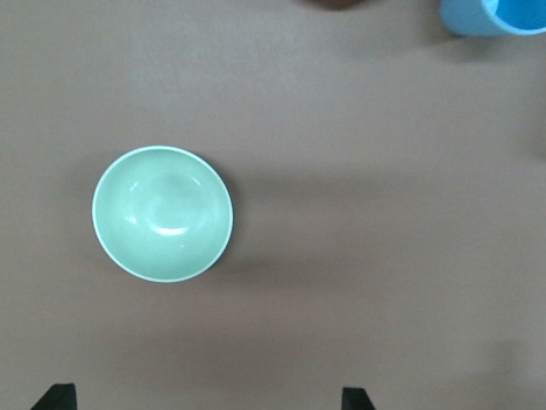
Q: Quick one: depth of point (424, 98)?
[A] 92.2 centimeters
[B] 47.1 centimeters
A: [B]
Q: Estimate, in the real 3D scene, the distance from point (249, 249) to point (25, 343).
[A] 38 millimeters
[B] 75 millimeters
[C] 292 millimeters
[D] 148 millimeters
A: [C]
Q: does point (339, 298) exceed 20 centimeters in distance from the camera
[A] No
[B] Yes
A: [B]
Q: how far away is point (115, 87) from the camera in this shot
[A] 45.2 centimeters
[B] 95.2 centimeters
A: [A]
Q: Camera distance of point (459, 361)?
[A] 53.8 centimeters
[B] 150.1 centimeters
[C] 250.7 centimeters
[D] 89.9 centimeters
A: [A]
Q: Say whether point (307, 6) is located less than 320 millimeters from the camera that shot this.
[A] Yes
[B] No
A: [B]
